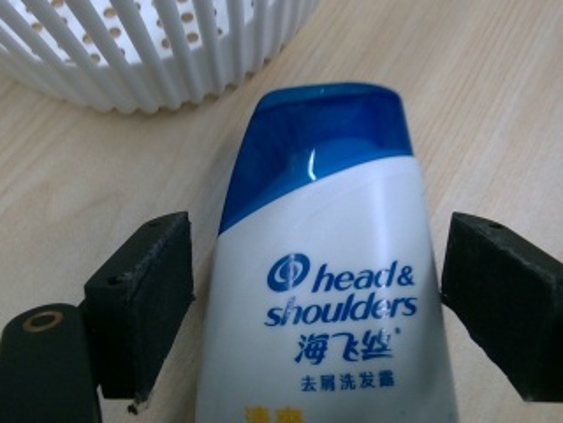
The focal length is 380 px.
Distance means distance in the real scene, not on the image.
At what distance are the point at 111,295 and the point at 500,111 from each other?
134mm

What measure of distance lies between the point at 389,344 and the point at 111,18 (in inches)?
3.44

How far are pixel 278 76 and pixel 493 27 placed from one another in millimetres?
83

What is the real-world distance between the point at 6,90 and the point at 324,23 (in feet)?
0.365

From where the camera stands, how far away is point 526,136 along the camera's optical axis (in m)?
0.130

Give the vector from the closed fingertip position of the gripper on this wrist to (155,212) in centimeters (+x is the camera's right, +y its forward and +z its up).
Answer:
(-5.0, 0.6, 0.7)

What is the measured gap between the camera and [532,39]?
13.9cm

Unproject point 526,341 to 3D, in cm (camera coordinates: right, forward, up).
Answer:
(4.4, 6.8, -2.3)

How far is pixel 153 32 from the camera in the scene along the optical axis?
8.7 centimetres

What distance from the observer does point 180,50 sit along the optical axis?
0.093m

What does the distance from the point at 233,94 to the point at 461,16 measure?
90 mm

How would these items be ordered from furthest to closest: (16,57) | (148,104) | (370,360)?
(148,104) → (16,57) → (370,360)

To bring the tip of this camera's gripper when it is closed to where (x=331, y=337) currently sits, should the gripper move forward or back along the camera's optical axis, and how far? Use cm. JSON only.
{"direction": "back", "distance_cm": 3.5}

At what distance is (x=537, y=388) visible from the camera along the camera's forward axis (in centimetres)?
6.7

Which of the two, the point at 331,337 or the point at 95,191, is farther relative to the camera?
the point at 95,191

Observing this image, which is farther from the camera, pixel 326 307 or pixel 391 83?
pixel 391 83

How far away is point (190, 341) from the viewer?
0.366ft

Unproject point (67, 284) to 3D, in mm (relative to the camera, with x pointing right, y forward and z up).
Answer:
(-64, 114, -22)

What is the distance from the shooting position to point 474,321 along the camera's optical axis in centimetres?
8.3

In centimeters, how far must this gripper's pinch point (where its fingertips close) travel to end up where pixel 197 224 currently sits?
3.7

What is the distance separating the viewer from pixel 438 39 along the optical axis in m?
0.138

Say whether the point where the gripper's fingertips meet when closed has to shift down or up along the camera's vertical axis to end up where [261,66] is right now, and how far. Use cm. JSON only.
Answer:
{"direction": "up", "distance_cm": 5.8}

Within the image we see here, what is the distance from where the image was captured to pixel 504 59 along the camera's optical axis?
137 mm

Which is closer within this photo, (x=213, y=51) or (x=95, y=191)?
(x=213, y=51)

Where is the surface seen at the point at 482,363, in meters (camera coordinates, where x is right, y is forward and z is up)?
(0.060, 0.113, -0.046)

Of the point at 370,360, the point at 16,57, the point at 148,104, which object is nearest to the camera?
the point at 370,360
